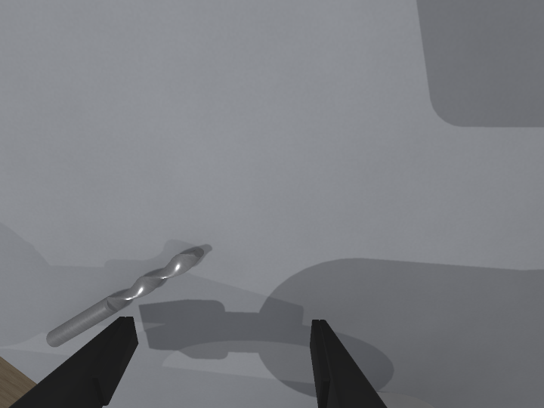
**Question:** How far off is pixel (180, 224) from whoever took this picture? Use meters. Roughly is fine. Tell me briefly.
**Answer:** Roughly 0.10 m.

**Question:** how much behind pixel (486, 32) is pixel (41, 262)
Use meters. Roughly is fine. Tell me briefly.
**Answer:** by 0.03 m

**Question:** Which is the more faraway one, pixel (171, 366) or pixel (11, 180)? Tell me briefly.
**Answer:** My answer is pixel (171, 366).

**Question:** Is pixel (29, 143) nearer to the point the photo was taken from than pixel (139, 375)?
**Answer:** yes

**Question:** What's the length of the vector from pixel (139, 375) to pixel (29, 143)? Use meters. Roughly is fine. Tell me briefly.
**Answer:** They're about 0.10 m apart.

